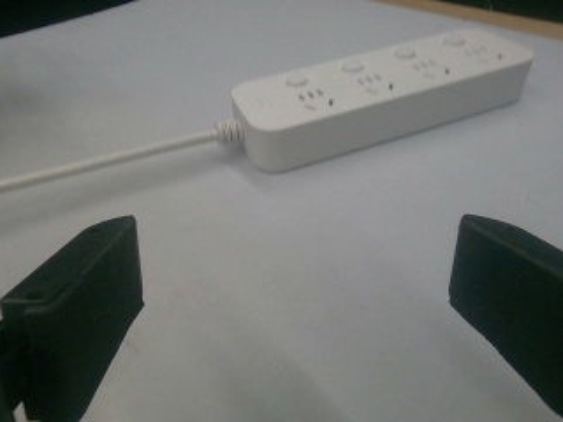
Input: Next: overall length of the power strip. A rough figure will do. Tell me briefly.
Output: Approximately 20 cm.
Input: So how far away from us is the power strip in this picture? A rough figure will do. Tell me briefly.
Output: Somewhere near 24 cm.
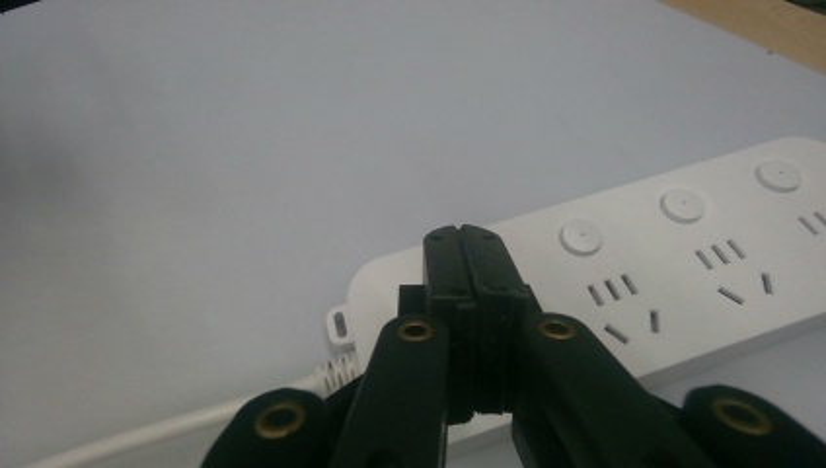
Input: So how far away from us is the round buttons in this picture? A rough figure will do. Tell me briefly.
Output: Somewhere near 15 cm.
